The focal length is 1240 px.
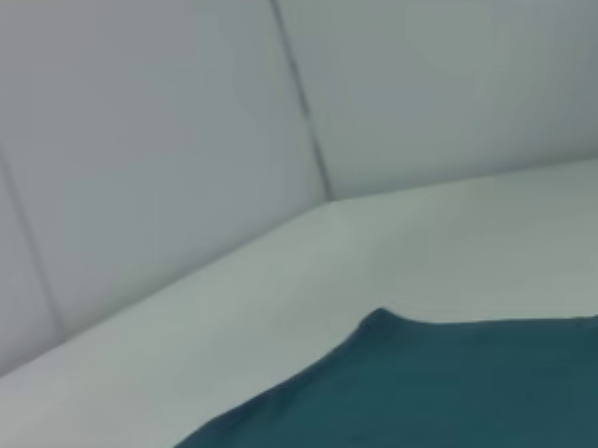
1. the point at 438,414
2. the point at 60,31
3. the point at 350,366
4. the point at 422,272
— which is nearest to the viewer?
the point at 438,414

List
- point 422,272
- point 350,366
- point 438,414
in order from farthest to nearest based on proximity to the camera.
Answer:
point 422,272 → point 350,366 → point 438,414

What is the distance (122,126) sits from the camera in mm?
1169

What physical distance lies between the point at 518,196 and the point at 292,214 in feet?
0.940

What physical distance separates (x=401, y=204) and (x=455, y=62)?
0.500ft

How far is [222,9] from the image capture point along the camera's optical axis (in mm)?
1253

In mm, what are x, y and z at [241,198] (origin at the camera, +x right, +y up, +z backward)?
(-59, 26, -1274)

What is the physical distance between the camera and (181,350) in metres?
0.965

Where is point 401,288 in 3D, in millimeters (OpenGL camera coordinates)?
(78, -49, -941)

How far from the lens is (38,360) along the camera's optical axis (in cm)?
108.4

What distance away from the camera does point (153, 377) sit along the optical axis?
0.917 metres

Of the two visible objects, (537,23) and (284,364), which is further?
(537,23)

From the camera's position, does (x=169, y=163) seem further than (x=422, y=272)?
Yes

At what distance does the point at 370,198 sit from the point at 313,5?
0.695 ft

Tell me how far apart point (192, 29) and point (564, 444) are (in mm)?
751

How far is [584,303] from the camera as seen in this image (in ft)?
2.531

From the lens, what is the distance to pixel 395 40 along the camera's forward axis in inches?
48.74

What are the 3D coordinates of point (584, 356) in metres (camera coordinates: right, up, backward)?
(0.156, -0.072, -0.675)

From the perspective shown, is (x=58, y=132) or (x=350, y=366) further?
(x=58, y=132)

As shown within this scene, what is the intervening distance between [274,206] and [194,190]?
11.0 cm

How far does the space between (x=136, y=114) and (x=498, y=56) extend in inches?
13.66

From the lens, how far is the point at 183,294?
3.779ft

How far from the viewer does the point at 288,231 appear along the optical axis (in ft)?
4.235
